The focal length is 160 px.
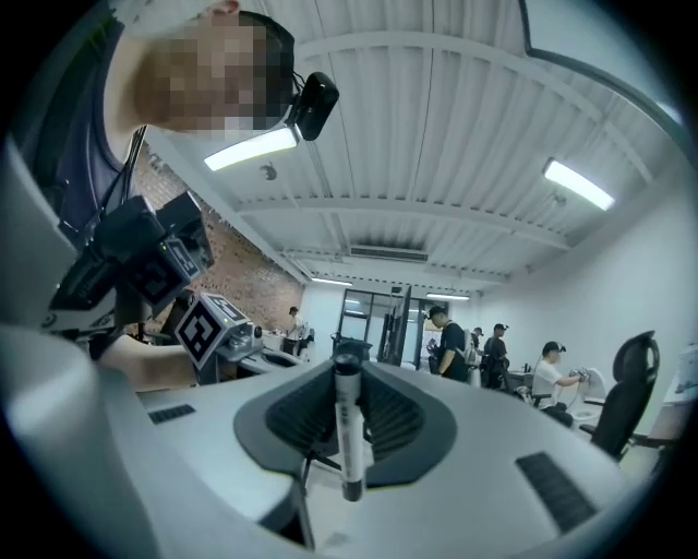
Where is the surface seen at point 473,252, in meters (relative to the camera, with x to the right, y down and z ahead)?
(2.413, -0.465, 2.717)

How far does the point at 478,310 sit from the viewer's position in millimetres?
3845

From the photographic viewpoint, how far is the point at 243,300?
2.975m

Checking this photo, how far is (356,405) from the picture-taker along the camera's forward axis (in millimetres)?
92

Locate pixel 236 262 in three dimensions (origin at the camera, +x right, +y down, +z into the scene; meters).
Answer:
(-2.089, -0.266, 2.713)

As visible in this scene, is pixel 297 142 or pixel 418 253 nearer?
pixel 297 142

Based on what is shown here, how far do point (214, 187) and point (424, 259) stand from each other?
12.107ft

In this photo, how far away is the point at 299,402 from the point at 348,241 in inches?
130.17

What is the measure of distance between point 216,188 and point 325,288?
11.303ft

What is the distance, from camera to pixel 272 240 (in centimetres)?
355.1

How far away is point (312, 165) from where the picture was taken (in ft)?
5.749

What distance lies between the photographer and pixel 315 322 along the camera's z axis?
4.407m

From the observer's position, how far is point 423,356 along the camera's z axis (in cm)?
428.8

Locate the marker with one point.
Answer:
(346,426)

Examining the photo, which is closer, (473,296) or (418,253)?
(418,253)

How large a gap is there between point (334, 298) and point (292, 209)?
2770 mm

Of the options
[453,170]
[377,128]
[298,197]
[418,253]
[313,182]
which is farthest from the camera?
[418,253]

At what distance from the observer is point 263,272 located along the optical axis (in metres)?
3.512
